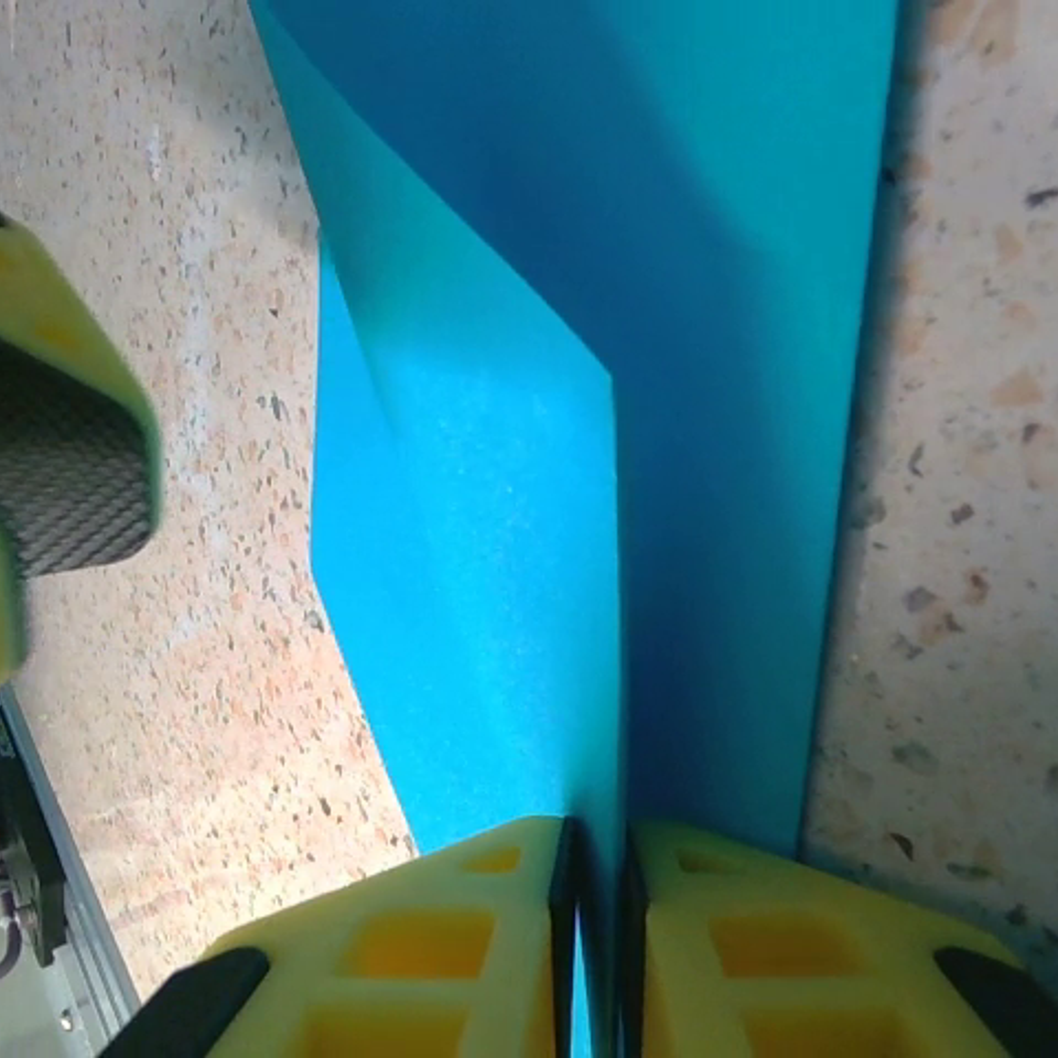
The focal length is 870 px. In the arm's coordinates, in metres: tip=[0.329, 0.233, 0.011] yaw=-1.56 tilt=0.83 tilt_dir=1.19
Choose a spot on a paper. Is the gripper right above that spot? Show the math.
Paper: pixel (538, 400)
Where the gripper would land: (597, 858)
Error right in the image: about -0.009 m
Error up in the image: about 0.048 m
Image right, in the arm's axes = (cos(yaw), sin(yaw)) = (cos(-1.56), sin(-1.56)) = (0.011, -1.000)
Image up, in the arm's axes = (-sin(yaw), cos(yaw)) = (1.000, 0.011)
Move = error right * image right + error up * image up = -0.009 * (0.011, -1.000) + 0.048 * (1.000, 0.011) = (0.048, 0.010) m
Goal = tip + move = (0.329, 0.233) + (0.048, 0.010) = (0.377, 0.243) m
Distance to move = sqrt(0.048^2 + 0.010^2) = 0.049 m
Lined up (within 0.02 m)? 0.049 >= 0.02, so no
